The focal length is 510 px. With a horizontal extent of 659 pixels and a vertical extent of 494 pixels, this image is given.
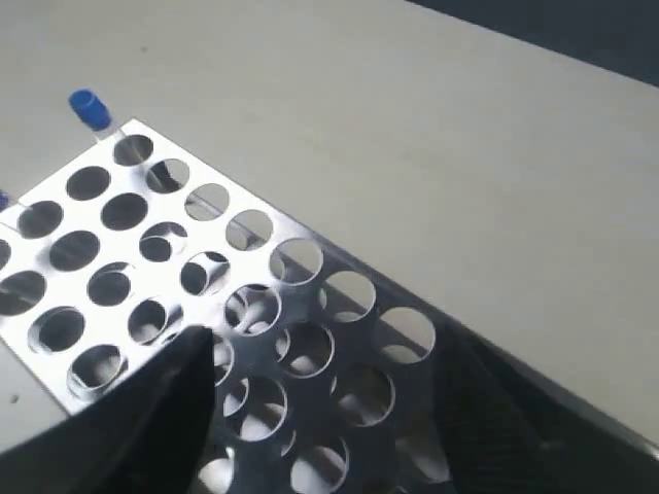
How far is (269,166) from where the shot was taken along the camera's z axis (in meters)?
0.363

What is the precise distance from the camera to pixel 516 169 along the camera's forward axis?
349 millimetres

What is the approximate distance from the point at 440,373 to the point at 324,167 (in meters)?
0.257

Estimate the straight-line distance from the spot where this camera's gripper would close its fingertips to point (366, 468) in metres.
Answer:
0.059

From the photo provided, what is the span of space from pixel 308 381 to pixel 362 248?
0.148 meters

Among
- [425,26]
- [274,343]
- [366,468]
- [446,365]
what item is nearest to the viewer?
[446,365]

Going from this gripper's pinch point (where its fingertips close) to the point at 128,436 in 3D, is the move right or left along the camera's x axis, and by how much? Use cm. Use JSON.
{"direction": "left", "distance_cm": 2.8}

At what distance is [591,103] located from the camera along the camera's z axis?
1.267 ft

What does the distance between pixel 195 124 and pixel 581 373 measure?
1.012 ft

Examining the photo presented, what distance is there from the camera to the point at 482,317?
0.284m

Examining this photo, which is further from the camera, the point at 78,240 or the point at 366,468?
the point at 78,240

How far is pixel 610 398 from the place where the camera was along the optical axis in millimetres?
253

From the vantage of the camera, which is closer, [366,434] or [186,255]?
[366,434]

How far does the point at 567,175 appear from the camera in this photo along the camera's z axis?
0.344 meters

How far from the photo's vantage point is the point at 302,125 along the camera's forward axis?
387 millimetres

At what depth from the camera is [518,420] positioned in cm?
7.8

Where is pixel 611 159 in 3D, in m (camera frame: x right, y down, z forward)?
(0.194, -0.046, 0.351)

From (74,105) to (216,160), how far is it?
154 mm

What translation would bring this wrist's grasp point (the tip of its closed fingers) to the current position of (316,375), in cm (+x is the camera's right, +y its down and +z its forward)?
(-0.3, 2.0, 5.7)

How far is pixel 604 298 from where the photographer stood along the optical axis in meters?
0.287

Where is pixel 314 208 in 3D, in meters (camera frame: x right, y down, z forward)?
(-0.009, -0.012, 0.337)

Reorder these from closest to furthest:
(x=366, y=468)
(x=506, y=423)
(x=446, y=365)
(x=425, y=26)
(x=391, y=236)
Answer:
(x=506, y=423) → (x=446, y=365) → (x=366, y=468) → (x=391, y=236) → (x=425, y=26)

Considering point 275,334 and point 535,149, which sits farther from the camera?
point 535,149

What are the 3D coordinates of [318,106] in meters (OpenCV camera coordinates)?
(-0.007, -0.095, 0.400)

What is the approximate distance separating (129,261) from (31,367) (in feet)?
0.168

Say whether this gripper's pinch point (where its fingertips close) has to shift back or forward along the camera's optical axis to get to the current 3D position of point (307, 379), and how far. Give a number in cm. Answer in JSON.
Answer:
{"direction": "forward", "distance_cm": 5.7}

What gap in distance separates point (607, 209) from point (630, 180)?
33 millimetres
